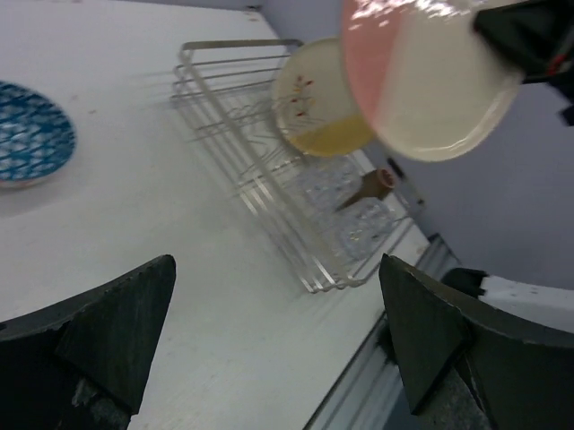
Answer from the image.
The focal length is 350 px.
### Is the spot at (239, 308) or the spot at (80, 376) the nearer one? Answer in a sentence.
Comparing how far the spot at (239, 308) and the spot at (80, 376) are from the camera, the nearer is the spot at (80, 376).

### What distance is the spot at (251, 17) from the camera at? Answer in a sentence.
From the viewpoint of this photo, the spot at (251, 17) is 32.8 inches away.

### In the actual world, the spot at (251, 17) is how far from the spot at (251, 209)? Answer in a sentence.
The direct distance between the spot at (251, 17) and the spot at (251, 209) works out to 21.5 inches.

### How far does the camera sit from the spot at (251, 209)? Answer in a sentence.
Seen from the camera, the spot at (251, 209) lies at a depth of 21.7 inches.

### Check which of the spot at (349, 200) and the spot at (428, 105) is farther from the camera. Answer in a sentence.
Of the spot at (349, 200) and the spot at (428, 105), the camera is farther from the spot at (349, 200).

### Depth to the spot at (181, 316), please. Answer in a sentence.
Measured from the camera, the spot at (181, 316) is 16.1 inches away.

